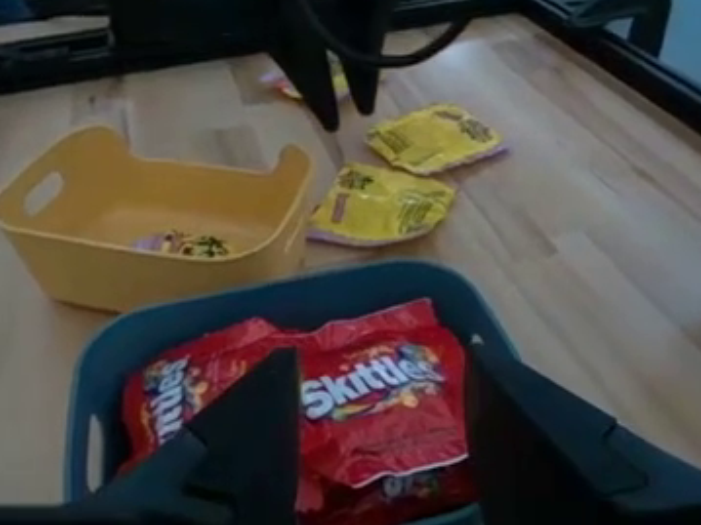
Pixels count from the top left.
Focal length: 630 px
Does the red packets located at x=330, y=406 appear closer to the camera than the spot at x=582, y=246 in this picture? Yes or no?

yes

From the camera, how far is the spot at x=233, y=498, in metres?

0.060 m

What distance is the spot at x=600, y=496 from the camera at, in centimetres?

6.2 cm

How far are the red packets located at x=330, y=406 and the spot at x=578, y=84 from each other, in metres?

0.407 m

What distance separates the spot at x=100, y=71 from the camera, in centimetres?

55.0 cm

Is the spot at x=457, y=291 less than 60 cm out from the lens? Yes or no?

yes

